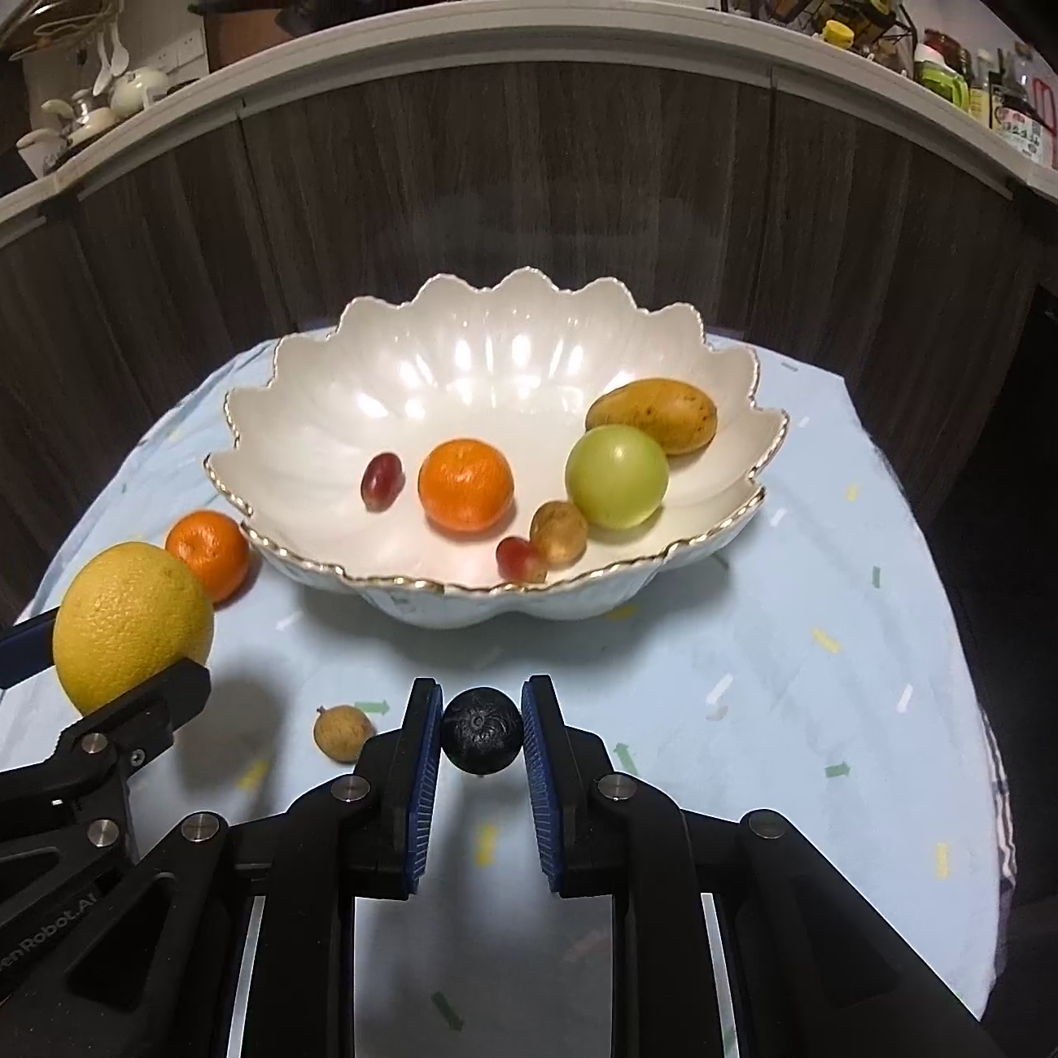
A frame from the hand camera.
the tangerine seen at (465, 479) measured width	1.7 in
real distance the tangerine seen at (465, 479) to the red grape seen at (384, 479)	2.1 in
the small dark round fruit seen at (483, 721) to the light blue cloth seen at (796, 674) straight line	5.9 in
